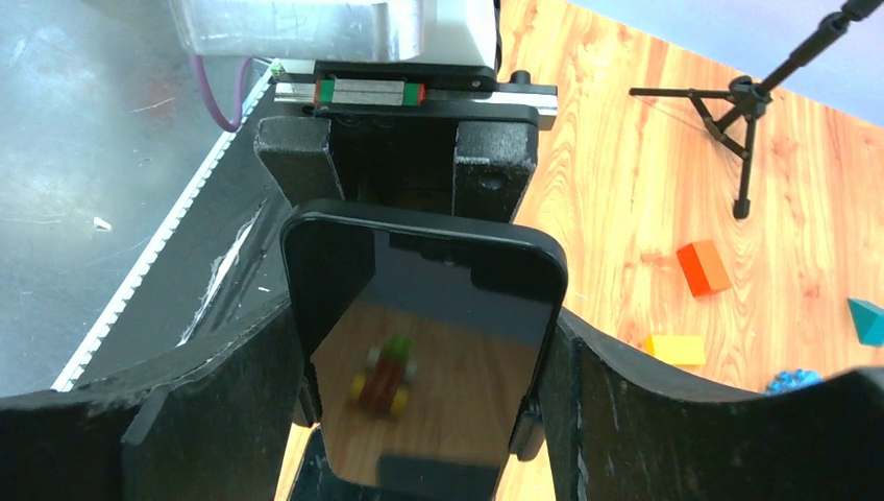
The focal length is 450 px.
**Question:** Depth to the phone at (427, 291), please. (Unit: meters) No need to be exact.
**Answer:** I'd say 0.11 m.

